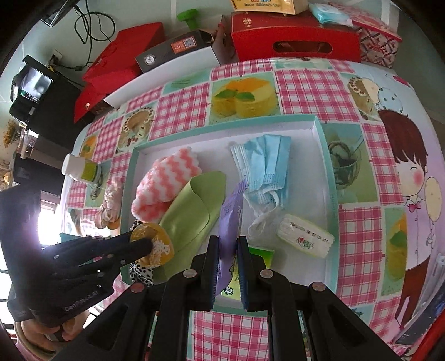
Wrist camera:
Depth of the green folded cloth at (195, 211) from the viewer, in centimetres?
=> around 20.4 cm
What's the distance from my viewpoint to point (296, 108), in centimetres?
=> around 21.4 cm
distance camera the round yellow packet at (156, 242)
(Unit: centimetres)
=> around 16.5 cm
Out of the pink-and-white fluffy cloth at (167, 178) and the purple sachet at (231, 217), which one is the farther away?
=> the pink-and-white fluffy cloth
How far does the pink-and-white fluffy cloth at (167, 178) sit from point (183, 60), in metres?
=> around 0.327 m
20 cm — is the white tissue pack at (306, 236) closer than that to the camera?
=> yes
